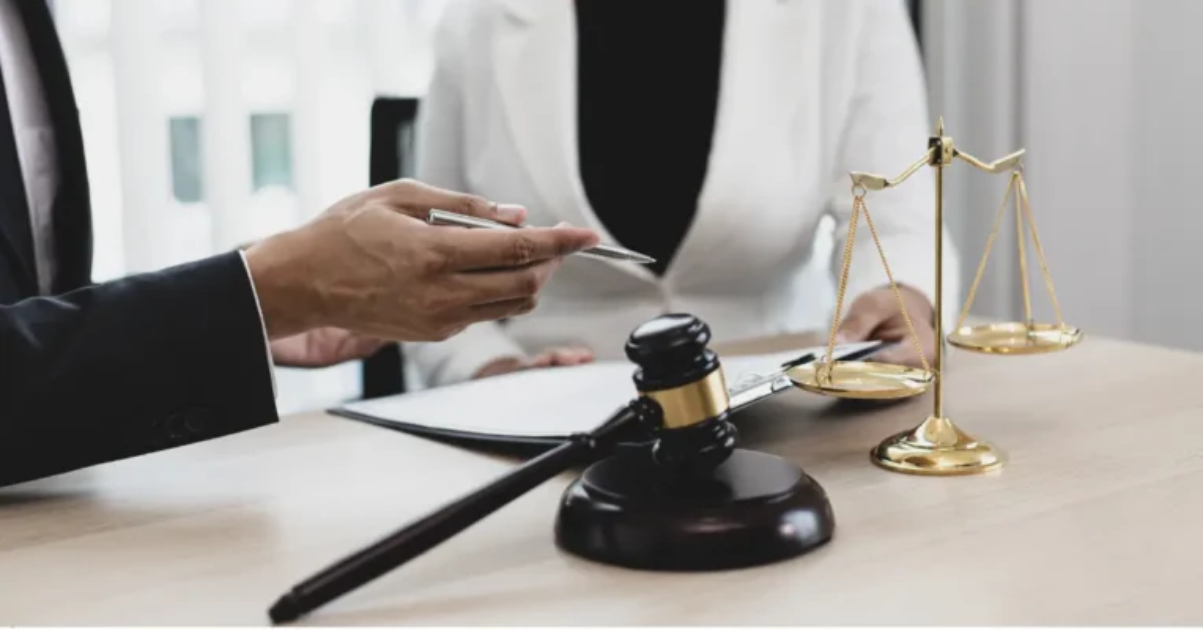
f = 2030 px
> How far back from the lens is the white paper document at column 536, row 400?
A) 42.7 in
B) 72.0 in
A) 42.7 in
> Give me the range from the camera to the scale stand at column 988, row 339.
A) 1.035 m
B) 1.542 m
A) 1.035 m
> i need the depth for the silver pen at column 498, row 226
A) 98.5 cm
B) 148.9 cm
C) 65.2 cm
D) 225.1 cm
A) 98.5 cm
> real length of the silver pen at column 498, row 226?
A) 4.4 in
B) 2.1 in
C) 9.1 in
A) 4.4 in
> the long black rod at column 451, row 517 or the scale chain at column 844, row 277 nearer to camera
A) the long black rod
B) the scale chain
A) the long black rod
